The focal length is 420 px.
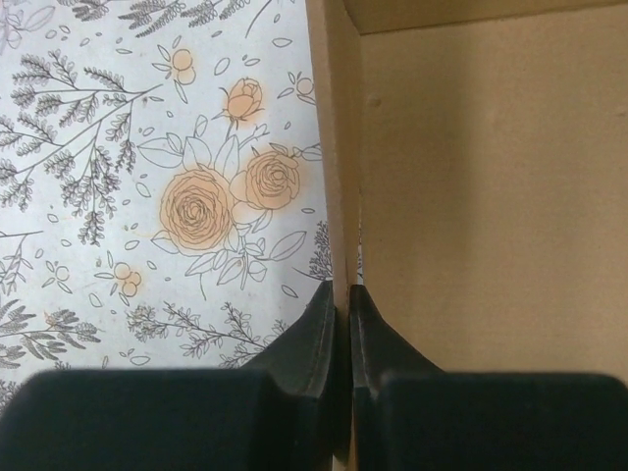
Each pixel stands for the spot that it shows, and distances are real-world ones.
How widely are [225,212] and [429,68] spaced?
10.9cm

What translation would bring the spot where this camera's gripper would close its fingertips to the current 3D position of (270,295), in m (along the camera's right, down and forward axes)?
(-0.031, 0.007, 0.046)

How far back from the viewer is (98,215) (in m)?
0.223

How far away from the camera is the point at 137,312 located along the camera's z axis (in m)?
0.217

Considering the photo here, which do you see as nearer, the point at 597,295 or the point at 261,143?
the point at 597,295

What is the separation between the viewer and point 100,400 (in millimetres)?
34

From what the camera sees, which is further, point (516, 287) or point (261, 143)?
point (261, 143)

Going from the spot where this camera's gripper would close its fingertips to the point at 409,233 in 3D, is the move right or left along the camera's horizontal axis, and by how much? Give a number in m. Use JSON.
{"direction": "right", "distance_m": 0.026}

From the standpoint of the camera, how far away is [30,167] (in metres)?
0.236

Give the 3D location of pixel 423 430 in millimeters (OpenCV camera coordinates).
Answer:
(8, 15, 31)

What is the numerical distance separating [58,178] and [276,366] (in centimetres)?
20.4

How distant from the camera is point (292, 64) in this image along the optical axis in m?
0.190

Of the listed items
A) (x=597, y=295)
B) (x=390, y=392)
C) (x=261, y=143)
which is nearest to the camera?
(x=390, y=392)

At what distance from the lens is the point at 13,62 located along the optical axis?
0.781 feet

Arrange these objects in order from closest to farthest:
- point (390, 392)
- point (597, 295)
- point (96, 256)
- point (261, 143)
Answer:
point (390, 392)
point (597, 295)
point (261, 143)
point (96, 256)

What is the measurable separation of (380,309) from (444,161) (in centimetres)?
6.4

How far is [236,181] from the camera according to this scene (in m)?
0.199

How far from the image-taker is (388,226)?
16.7cm

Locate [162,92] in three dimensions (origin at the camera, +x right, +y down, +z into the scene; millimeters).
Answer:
(-73, -69, 211)

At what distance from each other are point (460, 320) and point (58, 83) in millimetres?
230

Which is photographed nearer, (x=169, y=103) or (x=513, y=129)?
(x=513, y=129)

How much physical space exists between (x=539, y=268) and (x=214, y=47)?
0.172 m

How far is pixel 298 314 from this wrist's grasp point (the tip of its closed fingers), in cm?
4.9

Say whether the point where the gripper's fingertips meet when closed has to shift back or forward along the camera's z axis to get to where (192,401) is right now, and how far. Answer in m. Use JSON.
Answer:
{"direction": "back", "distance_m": 0.116}

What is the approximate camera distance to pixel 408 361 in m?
0.081

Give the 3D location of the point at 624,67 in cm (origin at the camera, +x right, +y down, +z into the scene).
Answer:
(11.0, -6.0, 13.9)

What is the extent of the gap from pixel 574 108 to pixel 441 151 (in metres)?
0.050
